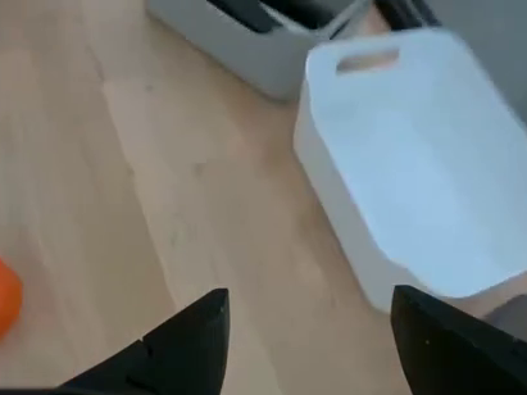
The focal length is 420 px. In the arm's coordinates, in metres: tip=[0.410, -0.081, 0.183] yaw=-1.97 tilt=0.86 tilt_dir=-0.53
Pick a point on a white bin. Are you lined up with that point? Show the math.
White bin: pixel (454, 209)
Going straight down, the gripper lands at: (243, 389)
Offset right in the picture ≈ 0.176 m
Offset up in the picture ≈ 0.147 m
Picture right, in the arm's axes = (cos(yaw), sin(yaw)) = (cos(-1.97), sin(-1.97)) = (-0.389, -0.921)
Picture up, in the arm's axes = (-sin(yaw), cos(yaw)) = (0.921, -0.389)
Move = offset right × picture right + offset up × picture up = 0.176 × (-0.389, -0.921) + 0.147 × (0.921, -0.389) = (0.067, -0.219) m
New position = tip + move = (0.410, -0.081) + (0.067, -0.219) = (0.477, -0.300) m
Distance to move = √(0.067² + (-0.219)²) = 0.229 m
Lined up (within 0.02 m)? 0.229 ≥ 0.02, so no
